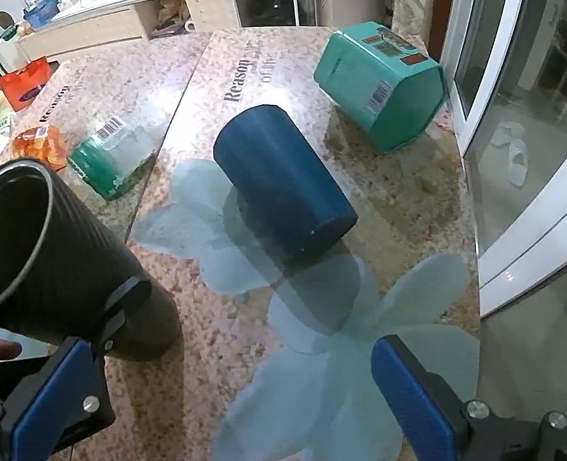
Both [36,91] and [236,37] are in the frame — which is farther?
[36,91]

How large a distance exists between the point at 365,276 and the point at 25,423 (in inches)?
9.83

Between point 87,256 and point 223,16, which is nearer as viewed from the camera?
point 87,256

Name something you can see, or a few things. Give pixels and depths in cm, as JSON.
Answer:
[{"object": "tilted black cup", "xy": [56, 263], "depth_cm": 10.6}]

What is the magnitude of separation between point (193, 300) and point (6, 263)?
0.15 meters

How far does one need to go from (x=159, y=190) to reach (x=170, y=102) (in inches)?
5.40

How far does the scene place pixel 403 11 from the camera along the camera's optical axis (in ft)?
3.72

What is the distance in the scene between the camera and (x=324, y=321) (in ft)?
0.83

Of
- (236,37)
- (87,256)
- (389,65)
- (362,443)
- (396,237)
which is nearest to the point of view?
(87,256)

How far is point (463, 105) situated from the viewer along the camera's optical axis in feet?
4.07

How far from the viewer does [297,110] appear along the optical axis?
357 millimetres

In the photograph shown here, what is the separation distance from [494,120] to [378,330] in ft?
3.35

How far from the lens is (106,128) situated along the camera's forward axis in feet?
0.94

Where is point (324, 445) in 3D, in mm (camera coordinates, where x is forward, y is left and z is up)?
(208, -36, -156)

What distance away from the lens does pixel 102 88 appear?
42.3 cm

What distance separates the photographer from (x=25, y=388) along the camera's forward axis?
6.5 centimetres

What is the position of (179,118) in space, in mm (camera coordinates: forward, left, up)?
(367, 120, 134)

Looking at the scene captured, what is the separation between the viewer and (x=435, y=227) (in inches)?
11.15
